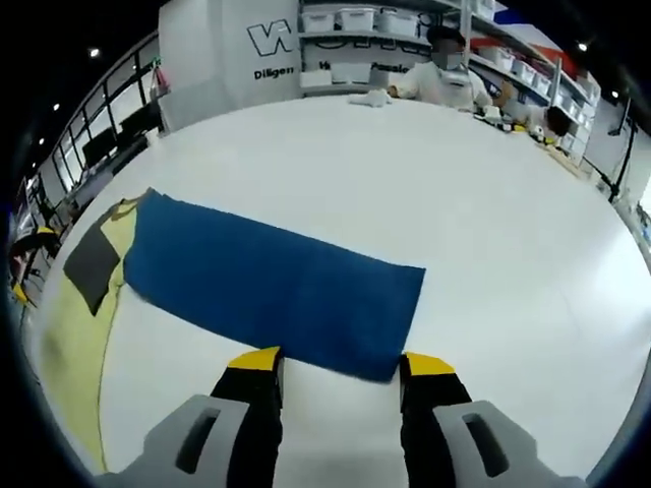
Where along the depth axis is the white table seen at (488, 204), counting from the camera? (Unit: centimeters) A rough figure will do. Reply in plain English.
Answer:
Measured from the camera, the white table seen at (488, 204) is 22 cm away.
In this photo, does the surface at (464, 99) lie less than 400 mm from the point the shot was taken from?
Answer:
Nope.
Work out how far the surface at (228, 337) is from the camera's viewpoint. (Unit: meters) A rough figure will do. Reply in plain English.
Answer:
The camera sees the surface at (228, 337) at a depth of 0.13 m.
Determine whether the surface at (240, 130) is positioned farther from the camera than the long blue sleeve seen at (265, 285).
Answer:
Yep.
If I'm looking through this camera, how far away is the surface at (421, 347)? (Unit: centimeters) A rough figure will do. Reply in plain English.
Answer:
Relative to the camera, the surface at (421, 347) sits at a depth of 12 cm.
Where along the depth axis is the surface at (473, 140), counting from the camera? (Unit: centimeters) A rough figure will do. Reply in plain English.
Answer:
The depth of the surface at (473, 140) is 39 cm.
